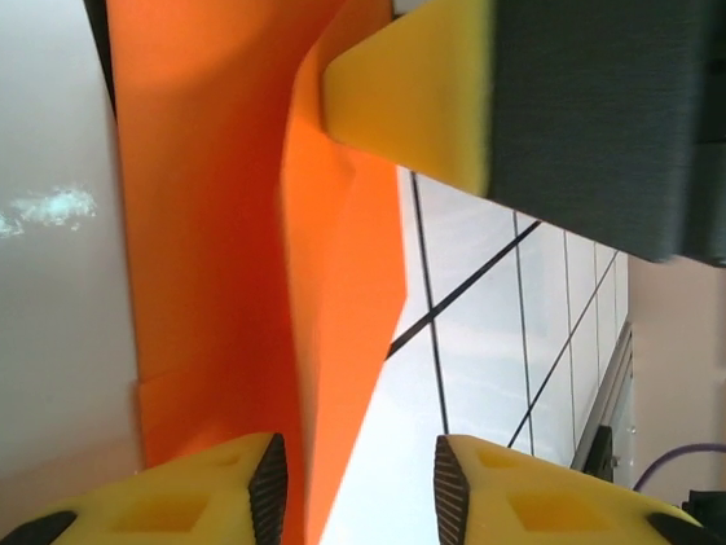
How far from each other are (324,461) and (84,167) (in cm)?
9.3

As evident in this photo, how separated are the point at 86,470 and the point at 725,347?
708 millimetres

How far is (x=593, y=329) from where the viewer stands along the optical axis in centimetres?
44.2

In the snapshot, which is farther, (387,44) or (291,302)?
(291,302)

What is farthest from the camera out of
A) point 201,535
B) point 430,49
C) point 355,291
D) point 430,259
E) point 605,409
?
point 605,409

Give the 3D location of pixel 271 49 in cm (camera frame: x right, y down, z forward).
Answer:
(-2.1, -5.0, 11.3)

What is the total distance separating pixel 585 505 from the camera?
0.225 feet

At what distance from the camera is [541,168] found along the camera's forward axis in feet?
0.272

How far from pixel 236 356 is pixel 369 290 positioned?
0.166ft

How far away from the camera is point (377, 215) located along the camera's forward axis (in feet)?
0.492

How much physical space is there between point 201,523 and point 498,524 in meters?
0.037

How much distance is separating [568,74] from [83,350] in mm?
89

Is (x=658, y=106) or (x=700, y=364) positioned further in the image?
(x=700, y=364)

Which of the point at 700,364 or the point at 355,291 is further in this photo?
the point at 700,364

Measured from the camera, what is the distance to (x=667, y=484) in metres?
0.694

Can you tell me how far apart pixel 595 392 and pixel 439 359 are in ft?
1.091

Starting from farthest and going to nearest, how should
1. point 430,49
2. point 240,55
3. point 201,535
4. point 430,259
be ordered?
point 430,259 > point 240,55 > point 430,49 > point 201,535

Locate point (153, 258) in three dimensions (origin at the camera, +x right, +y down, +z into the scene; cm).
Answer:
(-3.8, -0.3, 9.3)

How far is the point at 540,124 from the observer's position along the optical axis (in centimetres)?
8.1

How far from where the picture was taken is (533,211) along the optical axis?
0.086m

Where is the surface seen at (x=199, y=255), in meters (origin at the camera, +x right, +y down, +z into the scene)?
(-0.032, -0.003, 0.101)

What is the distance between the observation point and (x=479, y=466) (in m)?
0.077

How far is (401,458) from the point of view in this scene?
0.173 metres
